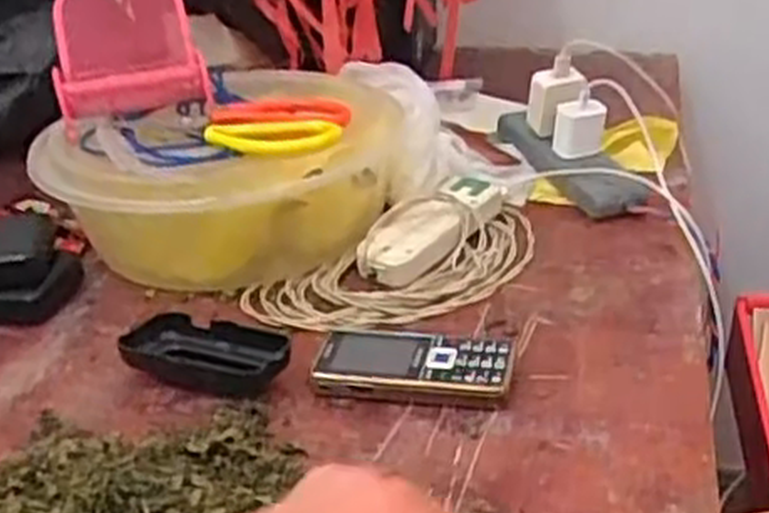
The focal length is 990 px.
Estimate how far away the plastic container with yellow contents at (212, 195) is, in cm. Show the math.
Opposite edges: (43, 193), (388, 93)
True size ≈ 28.8 cm
Size in the image = √((388 − 43)² + (193 − 93)²) = 359 px
Distance = focal length × true size ÷ size in the image = 990 × 28.8 ÷ 359 = 79.4 cm
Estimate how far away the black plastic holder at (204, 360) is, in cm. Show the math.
Opposite edges: (118, 338), (282, 370)
True size ≈ 10.9 cm
Size in the image = √((282 − 118)² + (370 − 338)²) = 167 px
Distance = focal length × true size ÷ size in the image = 990 × 10.9 ÷ 167 = 64.6 cm
